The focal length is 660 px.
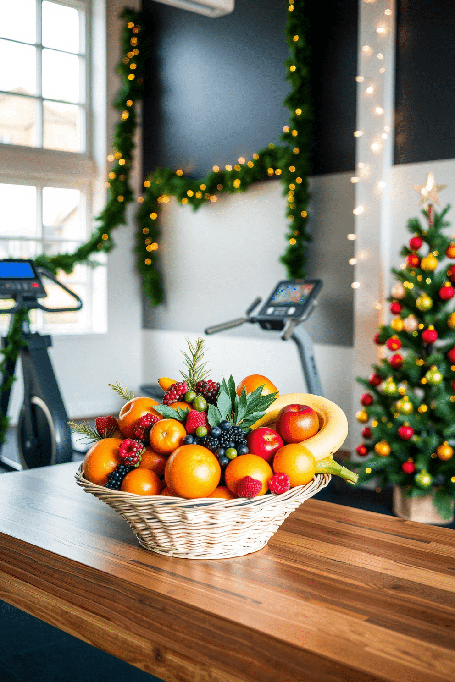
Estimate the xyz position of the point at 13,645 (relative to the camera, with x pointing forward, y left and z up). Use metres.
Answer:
(1.57, 0.51, -0.73)

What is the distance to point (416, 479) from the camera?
312cm

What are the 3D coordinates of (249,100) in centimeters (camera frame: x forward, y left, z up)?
(511, -17, 187)

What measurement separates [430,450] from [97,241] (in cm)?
366

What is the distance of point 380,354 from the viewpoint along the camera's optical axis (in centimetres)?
407

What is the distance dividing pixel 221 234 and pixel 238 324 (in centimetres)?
192

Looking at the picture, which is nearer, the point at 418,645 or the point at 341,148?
the point at 418,645

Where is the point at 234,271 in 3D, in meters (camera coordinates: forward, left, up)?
(5.37, -0.05, 0.57)

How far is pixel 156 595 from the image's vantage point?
921 millimetres

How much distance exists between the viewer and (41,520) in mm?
1218

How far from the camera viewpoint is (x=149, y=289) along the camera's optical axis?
5.96m

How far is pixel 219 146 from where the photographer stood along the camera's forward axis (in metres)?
5.40

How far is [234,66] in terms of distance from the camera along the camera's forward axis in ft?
17.1

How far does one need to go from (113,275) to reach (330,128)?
249 centimetres

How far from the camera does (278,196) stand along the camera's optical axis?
4.89 metres

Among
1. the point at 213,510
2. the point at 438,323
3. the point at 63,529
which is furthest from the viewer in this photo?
the point at 438,323

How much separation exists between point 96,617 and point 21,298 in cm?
284

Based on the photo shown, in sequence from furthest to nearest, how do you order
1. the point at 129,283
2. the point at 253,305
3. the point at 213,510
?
the point at 129,283, the point at 253,305, the point at 213,510

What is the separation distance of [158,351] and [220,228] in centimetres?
138

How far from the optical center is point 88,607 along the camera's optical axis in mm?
994

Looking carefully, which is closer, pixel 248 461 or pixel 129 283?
pixel 248 461

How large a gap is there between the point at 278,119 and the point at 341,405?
7.06 feet

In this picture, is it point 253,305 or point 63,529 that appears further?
point 253,305
